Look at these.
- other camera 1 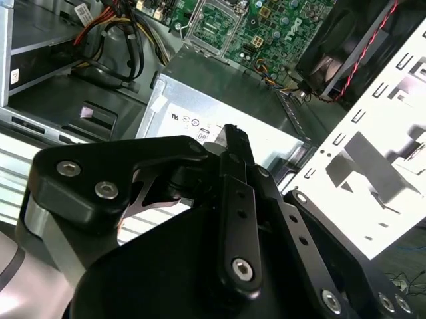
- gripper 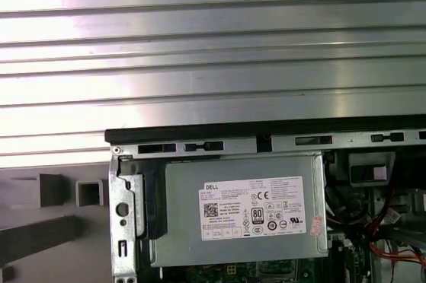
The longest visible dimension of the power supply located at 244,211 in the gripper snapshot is 0.116 meters.
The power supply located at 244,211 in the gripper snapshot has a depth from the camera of 0.223 meters.
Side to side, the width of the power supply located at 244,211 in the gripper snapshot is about 0.077 meters.
